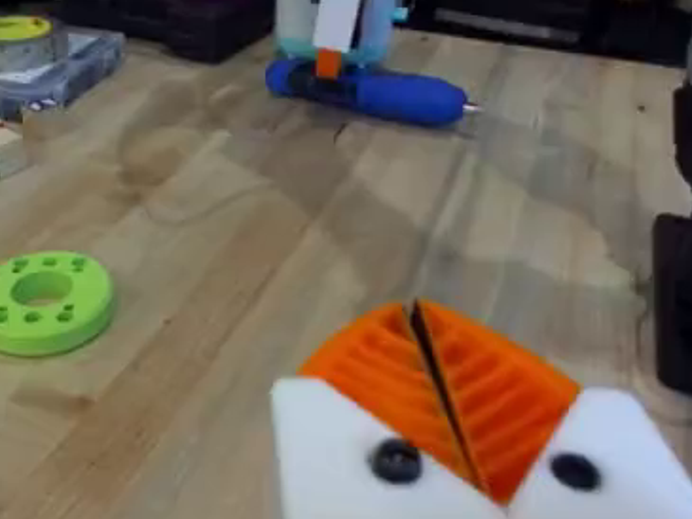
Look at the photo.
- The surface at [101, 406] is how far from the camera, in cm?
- Its depth is about 36.5 cm.
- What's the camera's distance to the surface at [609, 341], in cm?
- The depth is 45.9 cm.
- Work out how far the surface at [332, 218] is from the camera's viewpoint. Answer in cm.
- The surface at [332, 218] sits about 54.9 cm away.
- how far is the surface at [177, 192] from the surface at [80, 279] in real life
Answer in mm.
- Estimated: 158 mm.
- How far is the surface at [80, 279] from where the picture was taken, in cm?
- That's 42.5 cm.
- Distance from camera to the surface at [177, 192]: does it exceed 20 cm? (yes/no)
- yes
